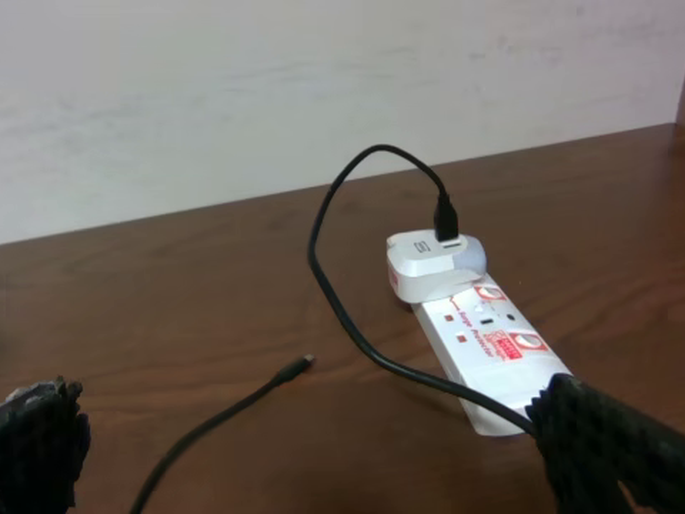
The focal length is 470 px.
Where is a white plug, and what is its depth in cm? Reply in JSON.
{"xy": [434, 269], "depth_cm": 33.0}
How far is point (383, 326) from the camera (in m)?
0.364
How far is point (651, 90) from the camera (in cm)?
59.9
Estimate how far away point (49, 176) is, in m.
0.575
